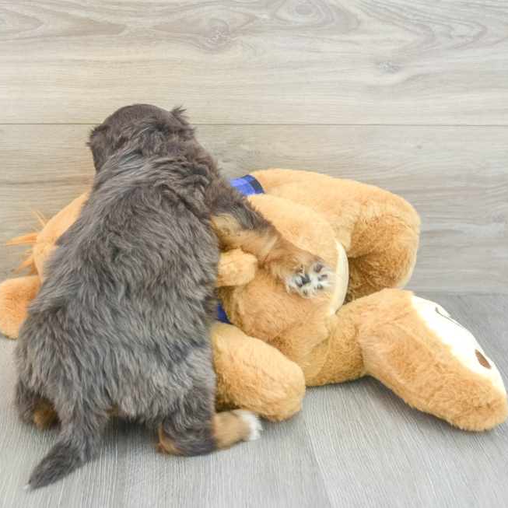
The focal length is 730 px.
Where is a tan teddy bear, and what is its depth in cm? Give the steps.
Location: (327, 321)
Opposite edges: (15, 239), (494, 364)
Size in the image = √((494 − 15)² + (364 − 239)²) = 495 px
True size ≈ 46.0 cm
Depth = focal length × true size ÷ size in the image = 730 × 46.0 ÷ 495 = 67.8 cm
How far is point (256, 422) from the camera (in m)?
0.65
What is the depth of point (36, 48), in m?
0.79
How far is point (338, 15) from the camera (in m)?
0.76
